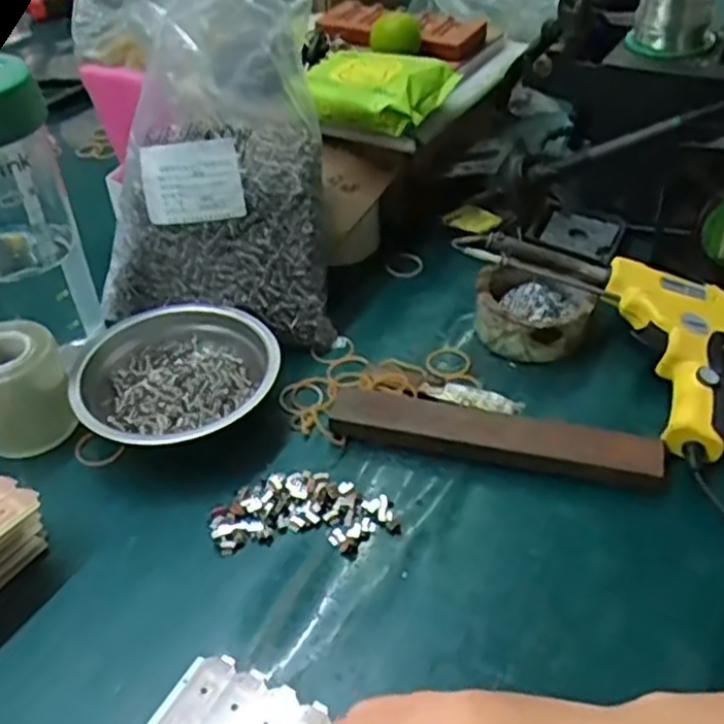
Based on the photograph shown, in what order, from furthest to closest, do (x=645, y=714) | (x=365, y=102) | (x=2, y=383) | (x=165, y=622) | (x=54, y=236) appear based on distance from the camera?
(x=365, y=102) > (x=54, y=236) > (x=2, y=383) > (x=165, y=622) > (x=645, y=714)

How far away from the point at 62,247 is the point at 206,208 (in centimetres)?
10.9

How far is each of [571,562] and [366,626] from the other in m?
0.113

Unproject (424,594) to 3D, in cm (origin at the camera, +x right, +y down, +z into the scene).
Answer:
(3.2, 12.0, 38.6)

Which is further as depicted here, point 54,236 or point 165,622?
point 54,236

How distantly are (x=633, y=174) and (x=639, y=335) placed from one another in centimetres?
14.9

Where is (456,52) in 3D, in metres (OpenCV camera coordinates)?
(0.086, -0.282, 0.682)

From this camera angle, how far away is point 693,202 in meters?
0.564

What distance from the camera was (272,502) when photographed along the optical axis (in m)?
0.433

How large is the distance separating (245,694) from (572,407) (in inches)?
10.73

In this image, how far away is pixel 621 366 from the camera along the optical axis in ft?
1.621

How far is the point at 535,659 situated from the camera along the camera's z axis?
35.7cm

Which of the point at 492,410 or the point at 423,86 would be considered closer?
the point at 492,410

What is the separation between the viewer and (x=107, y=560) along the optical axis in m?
0.411

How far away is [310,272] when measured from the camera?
0.536 metres

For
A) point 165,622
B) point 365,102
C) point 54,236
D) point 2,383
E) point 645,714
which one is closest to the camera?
point 645,714

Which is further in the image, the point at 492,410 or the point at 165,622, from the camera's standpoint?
the point at 492,410

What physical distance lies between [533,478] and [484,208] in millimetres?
315

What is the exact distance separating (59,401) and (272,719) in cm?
24.6

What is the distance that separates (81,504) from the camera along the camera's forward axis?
17.41 inches

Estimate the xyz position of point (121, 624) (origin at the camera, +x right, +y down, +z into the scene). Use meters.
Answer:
(-0.121, 0.132, 0.377)

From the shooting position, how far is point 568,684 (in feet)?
1.140

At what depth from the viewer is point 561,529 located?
1.346 feet
